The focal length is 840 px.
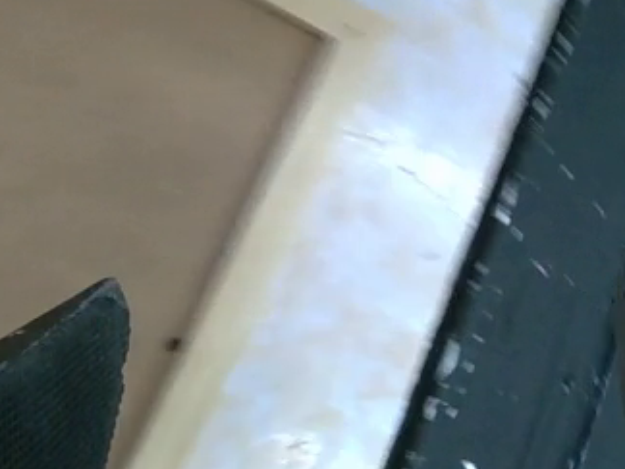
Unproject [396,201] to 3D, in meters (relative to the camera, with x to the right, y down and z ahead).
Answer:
(0.031, -0.012, 0.304)

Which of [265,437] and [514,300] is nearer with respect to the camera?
[265,437]

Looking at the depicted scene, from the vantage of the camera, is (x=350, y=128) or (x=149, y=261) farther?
(x=350, y=128)

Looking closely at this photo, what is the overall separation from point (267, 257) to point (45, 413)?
0.594ft

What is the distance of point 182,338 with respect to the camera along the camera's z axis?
282 mm

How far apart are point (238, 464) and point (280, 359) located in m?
0.04

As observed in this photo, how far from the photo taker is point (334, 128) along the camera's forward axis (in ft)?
0.99

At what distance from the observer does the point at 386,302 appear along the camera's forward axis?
0.983ft

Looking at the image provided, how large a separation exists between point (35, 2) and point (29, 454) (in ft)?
0.69

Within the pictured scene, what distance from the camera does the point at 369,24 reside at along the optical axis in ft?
1.01

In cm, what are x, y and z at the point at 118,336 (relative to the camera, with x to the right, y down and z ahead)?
(-3.3, 1.7, 14.5)

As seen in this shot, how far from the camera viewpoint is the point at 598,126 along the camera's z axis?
324 millimetres

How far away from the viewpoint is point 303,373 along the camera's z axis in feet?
0.95

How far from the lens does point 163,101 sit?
0.29m

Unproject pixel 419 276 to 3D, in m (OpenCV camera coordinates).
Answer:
(0.039, 0.015, 0.304)

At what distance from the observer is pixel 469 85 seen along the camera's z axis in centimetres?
31.5

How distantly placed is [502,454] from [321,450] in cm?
6.8

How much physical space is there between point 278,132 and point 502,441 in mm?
138

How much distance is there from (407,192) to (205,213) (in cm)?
7.4

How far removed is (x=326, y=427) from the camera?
0.29 m

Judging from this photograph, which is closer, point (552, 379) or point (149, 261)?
point (149, 261)
